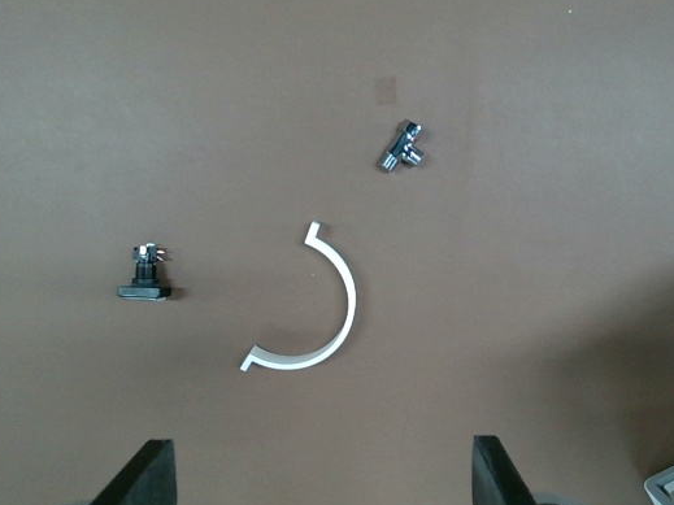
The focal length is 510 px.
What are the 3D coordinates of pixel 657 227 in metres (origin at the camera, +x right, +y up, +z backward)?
(0.367, 0.028, -0.557)

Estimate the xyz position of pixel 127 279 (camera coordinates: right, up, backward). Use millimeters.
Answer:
(-250, -33, -611)

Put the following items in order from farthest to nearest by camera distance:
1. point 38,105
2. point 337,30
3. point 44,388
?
point 44,388 > point 38,105 > point 337,30

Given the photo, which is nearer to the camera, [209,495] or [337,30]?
[337,30]

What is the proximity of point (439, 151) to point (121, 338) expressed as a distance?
0.441m

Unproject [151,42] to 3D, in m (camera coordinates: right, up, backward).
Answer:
(-0.207, 0.235, -0.572)

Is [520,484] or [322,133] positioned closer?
[520,484]

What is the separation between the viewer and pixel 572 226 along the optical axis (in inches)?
22.21

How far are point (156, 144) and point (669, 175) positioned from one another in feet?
1.916

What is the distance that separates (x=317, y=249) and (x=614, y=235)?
34.3cm

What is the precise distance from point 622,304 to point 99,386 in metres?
0.641

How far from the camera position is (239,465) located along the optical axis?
633 mm

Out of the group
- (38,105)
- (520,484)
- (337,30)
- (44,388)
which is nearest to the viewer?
(520,484)

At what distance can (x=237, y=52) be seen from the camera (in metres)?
0.566

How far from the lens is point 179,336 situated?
616mm

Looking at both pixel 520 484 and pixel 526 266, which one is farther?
pixel 526 266

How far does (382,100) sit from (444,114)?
71 millimetres

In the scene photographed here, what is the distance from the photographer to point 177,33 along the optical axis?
56.8cm

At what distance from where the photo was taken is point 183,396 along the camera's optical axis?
2.054 feet

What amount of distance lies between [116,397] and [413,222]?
42.5 cm

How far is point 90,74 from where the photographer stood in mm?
582

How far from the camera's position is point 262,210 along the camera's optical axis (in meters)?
0.588

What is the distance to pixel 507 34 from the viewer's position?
54.2cm
